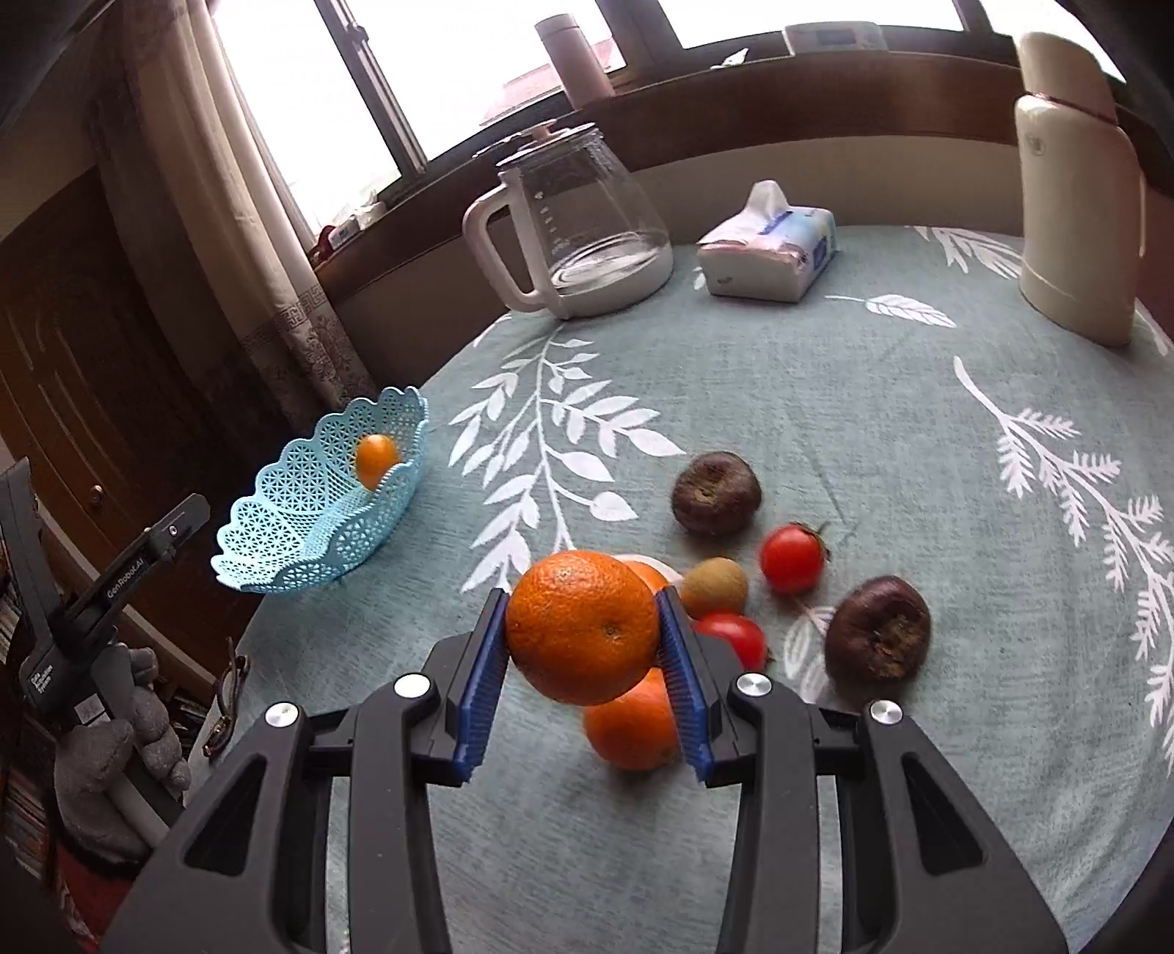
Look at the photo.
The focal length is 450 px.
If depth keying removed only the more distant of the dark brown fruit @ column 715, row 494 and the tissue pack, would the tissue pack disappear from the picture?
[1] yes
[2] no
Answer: [1]
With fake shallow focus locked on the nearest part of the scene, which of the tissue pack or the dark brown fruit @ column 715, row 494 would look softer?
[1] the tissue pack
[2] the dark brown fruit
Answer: [1]
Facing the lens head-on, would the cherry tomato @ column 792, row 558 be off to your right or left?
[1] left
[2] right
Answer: [1]
